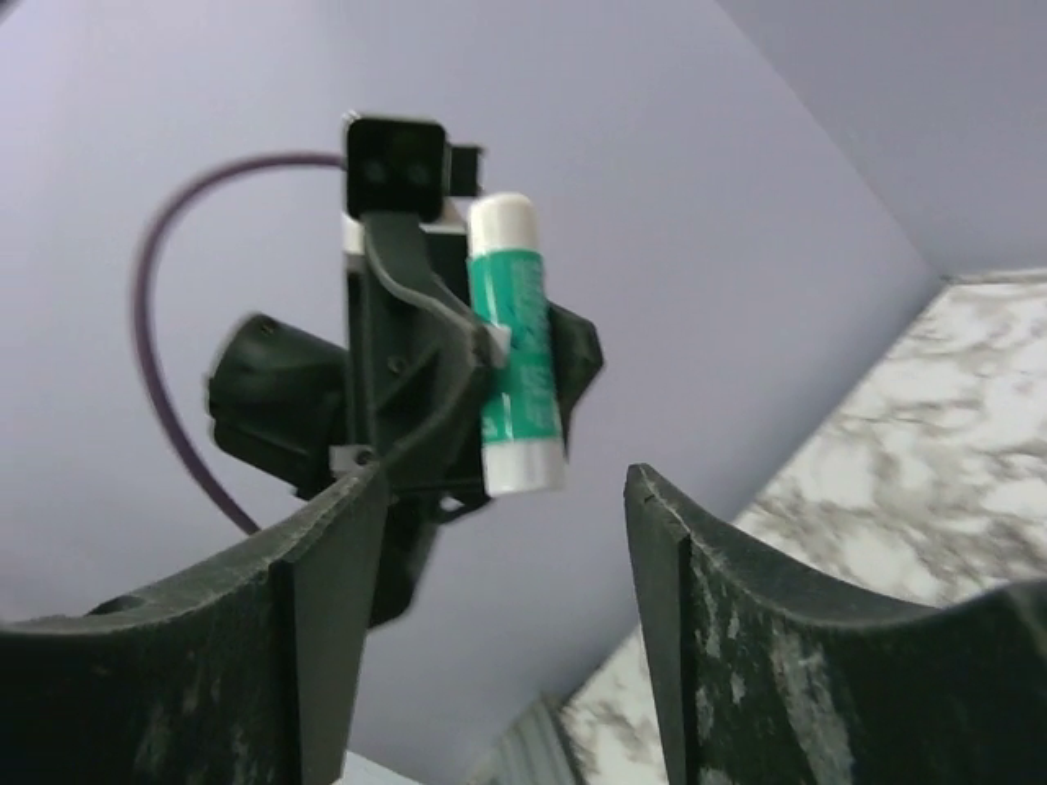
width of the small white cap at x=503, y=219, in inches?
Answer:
Approximately 0.6 in
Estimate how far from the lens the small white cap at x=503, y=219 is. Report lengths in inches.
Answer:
Approximately 6.3 in
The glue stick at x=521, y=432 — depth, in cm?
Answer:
Approximately 14.5 cm
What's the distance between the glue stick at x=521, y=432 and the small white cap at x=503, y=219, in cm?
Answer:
Approximately 5.4 cm
